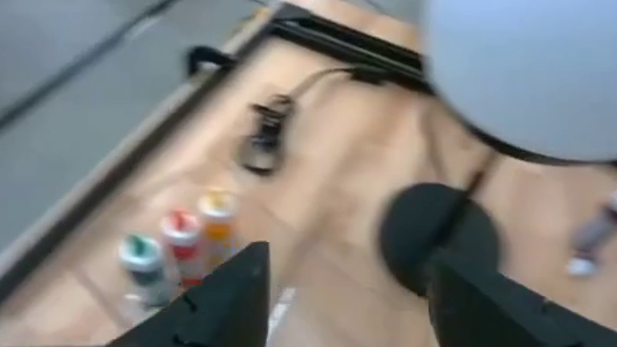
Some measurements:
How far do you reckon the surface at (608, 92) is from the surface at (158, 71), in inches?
75 inches
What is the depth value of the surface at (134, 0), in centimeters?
226 centimeters
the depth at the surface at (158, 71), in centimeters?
193 centimeters
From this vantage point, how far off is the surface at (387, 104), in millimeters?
685 millimeters
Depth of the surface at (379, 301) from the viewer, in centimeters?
48 centimeters
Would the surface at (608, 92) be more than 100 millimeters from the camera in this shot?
Yes
